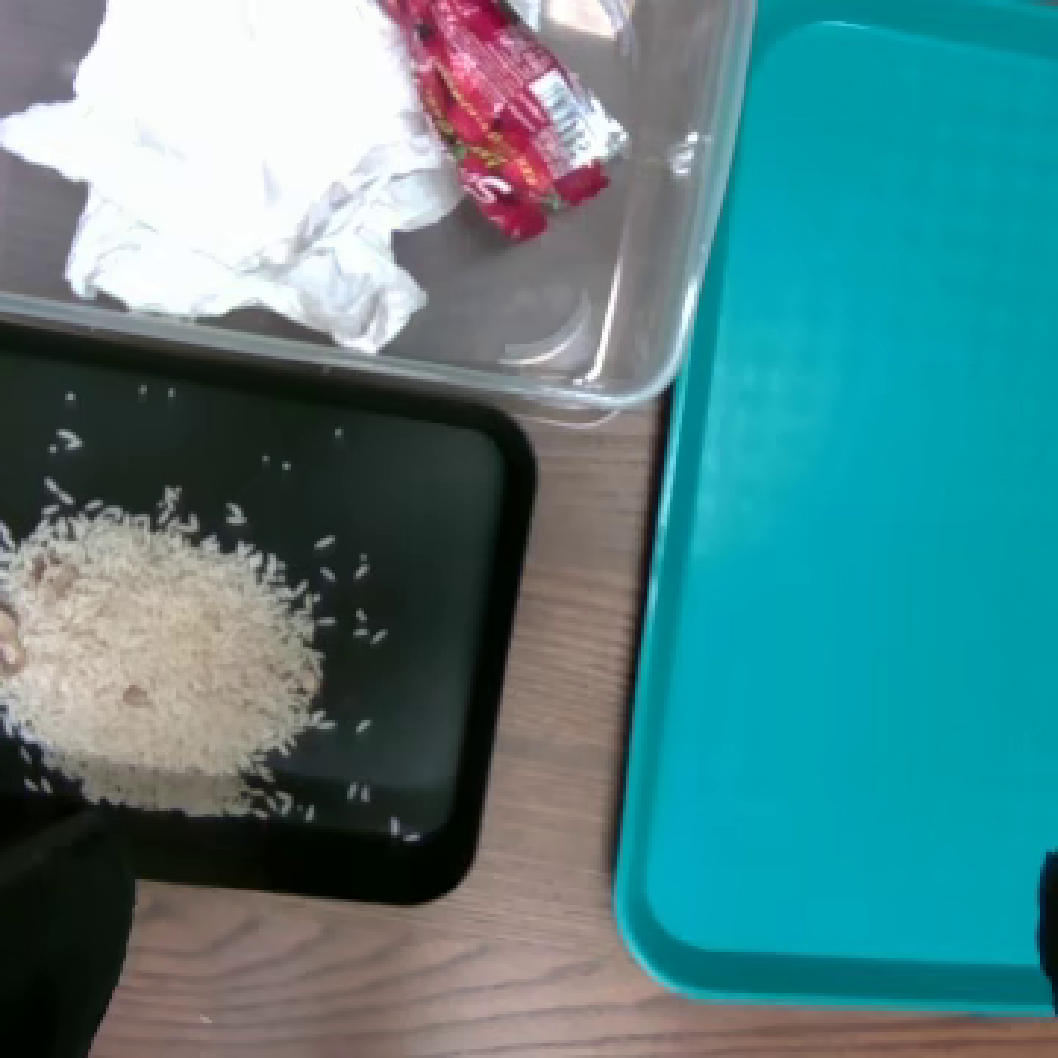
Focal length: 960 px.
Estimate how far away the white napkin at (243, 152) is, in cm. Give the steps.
True size ≈ 15.3 cm
Endpoints: (23, 113), (459, 192)
Size in the image = √((459 − 23)² + (192 − 113)²) = 443 px
Distance from the camera = focal length × true size / size in the image = 960 × 15.3 / 443 = 33.2 cm
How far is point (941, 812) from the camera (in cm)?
41.3
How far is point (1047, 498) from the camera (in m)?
0.40
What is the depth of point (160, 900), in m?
0.38
